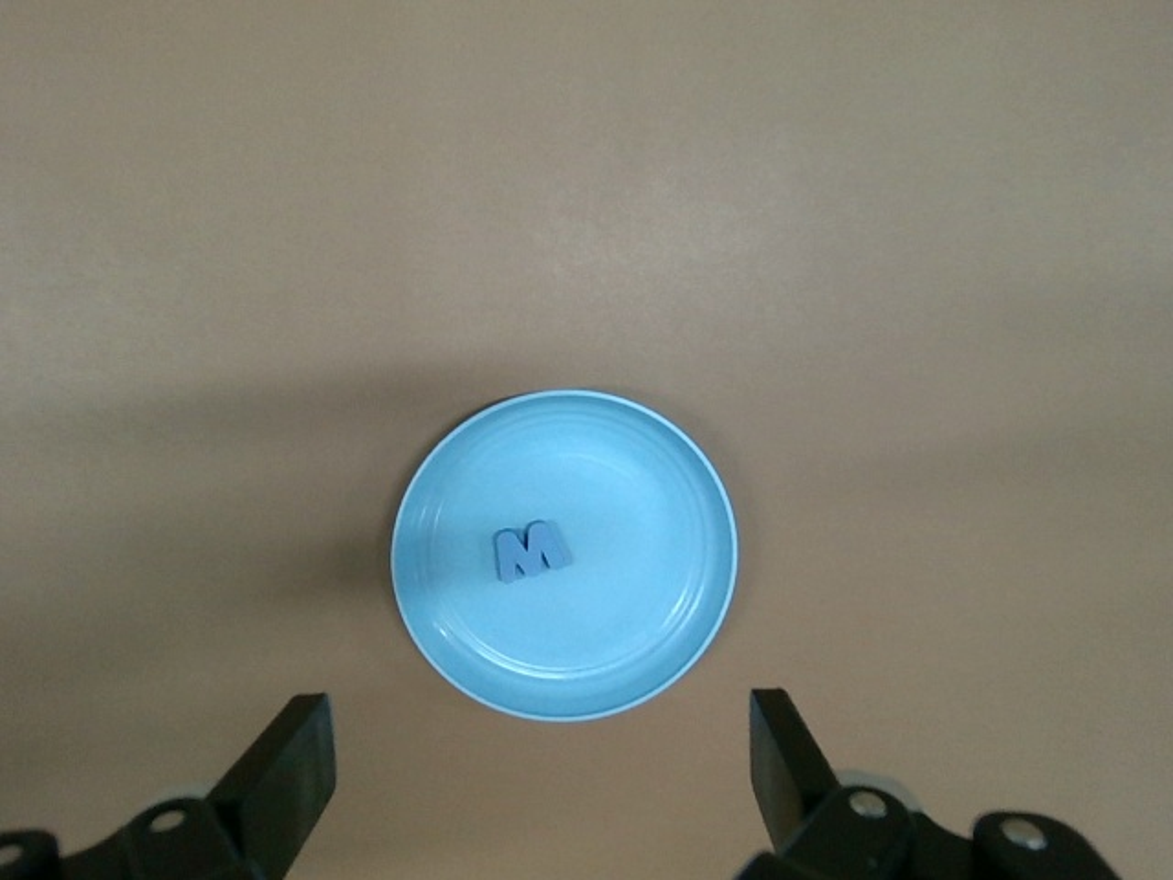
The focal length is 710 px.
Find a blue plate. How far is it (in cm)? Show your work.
Pixel: (563, 541)
Edge pixels: (391, 555), (735, 555)
Apparent span = 735 - 391 = 344 px
Physical span ≈ 19.7 cm
Distance from the camera = focal length * physical span / apparent span = 710 * 19.7 / 344 = 40.7 cm
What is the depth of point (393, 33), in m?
0.371
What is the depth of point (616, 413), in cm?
40.2
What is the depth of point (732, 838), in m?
0.473
